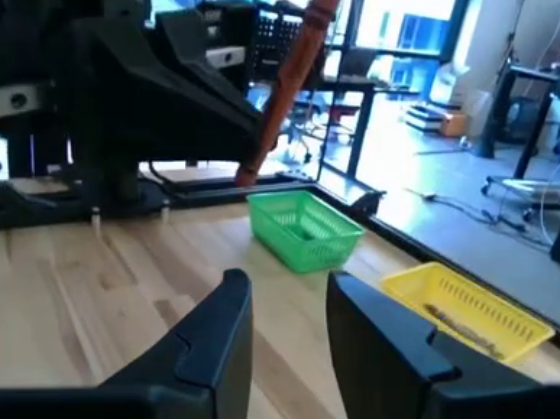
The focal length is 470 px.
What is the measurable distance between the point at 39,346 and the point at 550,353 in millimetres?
561

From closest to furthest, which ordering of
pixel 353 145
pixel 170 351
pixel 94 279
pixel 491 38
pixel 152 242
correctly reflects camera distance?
pixel 170 351 → pixel 94 279 → pixel 152 242 → pixel 353 145 → pixel 491 38

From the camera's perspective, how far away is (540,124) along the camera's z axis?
3.973 metres

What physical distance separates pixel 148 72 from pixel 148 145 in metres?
0.028

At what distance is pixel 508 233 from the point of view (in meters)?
3.293

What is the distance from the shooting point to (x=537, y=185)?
3.743 m

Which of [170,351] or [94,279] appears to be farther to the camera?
[94,279]

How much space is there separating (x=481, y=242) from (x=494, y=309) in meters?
2.766

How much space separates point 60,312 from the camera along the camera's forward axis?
481 millimetres

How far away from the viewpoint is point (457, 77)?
536.5cm

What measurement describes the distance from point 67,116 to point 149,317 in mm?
360

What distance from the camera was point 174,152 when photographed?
7.19 inches

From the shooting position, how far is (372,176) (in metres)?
3.936

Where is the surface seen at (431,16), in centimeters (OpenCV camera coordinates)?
(162.6, -208.2, 513.6)

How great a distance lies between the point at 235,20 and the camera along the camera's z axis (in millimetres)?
254

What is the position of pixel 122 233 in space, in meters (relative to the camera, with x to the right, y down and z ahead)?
(-0.226, 0.034, 0.658)

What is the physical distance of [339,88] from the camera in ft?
9.582

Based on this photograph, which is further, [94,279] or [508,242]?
[508,242]

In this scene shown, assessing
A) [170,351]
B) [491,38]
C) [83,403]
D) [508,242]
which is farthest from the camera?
[491,38]

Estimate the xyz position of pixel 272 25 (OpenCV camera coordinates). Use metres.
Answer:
(-0.040, -0.930, 2.362)

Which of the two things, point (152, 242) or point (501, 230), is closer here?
point (152, 242)

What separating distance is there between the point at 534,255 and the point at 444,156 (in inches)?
80.14

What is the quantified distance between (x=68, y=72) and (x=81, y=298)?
39.9cm
